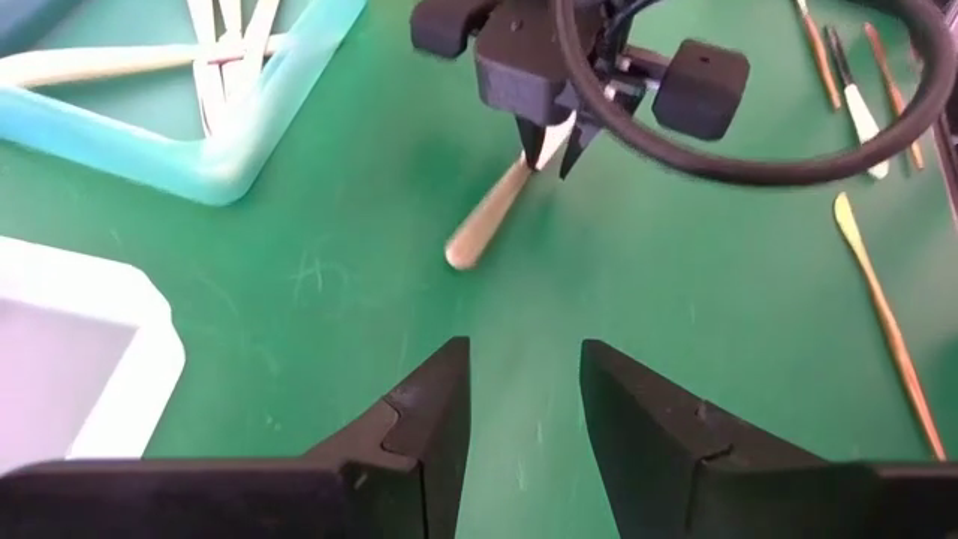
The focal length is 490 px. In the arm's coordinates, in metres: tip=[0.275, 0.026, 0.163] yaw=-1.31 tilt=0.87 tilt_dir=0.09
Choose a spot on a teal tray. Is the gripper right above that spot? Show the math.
Teal tray: pixel (117, 125)
Spot straight below the gripper: (440, 463)
Gap right in the picture: about -0.170 m
Gap up in the picture: about 0.135 m
Picture right, in the arm's axes = (cos(yaw), sin(yaw)) = (cos(-1.31), sin(-1.31)) = (0.258, -0.966)
Picture up, in the arm's axes = (-sin(yaw), cos(yaw)) = (0.966, 0.258)
Move = gap right * picture right + gap up * picture up = -0.170 * (0.258, -0.966) + 0.135 * (0.966, 0.258) = (0.087, 0.199) m
Target = tip + move = (0.275, 0.026) + (0.087, 0.199) = (0.362, 0.225) m
Distance to move = sqrt(0.087^2 + 0.199^2) = 0.217 m
Lined up (within 0.02 m)? 0.217 >= 0.02, so no
